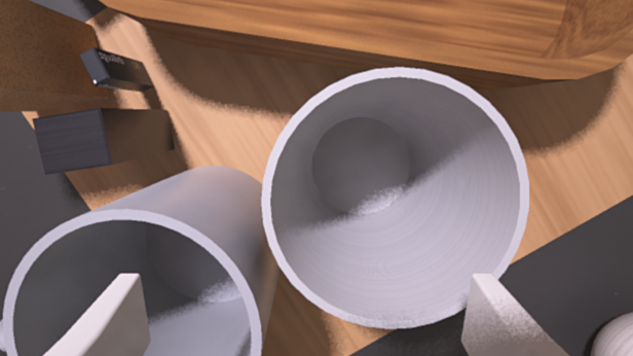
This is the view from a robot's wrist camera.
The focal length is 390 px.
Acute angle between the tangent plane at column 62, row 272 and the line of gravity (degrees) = 0
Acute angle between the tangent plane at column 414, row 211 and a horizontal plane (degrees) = 82
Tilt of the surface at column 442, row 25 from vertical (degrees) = 90
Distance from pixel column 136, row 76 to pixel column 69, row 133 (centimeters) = 6.1
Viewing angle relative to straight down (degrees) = 9
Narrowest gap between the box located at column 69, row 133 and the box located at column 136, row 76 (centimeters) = 1.2
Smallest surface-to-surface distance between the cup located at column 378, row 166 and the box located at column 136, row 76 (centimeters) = 9.0
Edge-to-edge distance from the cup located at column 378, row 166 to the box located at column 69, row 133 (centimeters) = 6.8
